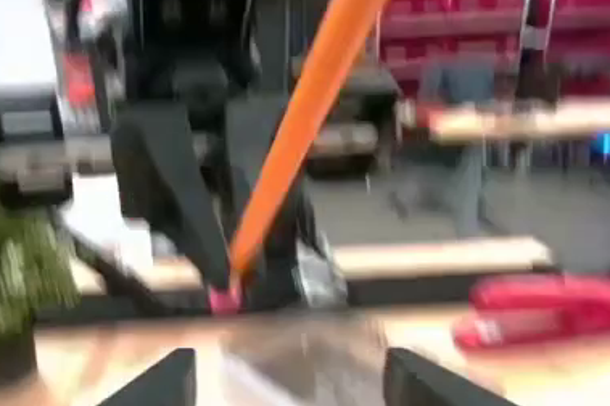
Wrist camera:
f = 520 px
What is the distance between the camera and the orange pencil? 9.9 cm
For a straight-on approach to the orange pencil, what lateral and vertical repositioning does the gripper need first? 0.5 cm right; 5.4 cm up
